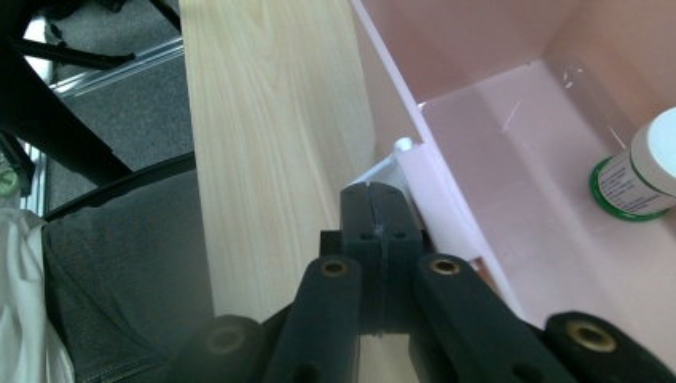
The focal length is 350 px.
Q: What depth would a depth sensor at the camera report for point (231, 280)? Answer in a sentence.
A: Point (231, 280) sits about 22.2 cm away.
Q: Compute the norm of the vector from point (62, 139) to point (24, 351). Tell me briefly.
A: approx 24.8 cm
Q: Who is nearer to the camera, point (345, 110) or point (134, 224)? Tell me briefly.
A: Closer: point (345, 110)
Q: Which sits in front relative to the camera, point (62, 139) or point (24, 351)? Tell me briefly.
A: Point (24, 351), I think.
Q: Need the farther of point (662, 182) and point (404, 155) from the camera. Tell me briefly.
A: Point (662, 182).
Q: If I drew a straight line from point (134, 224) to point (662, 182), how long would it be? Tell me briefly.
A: Just about 37.4 cm.
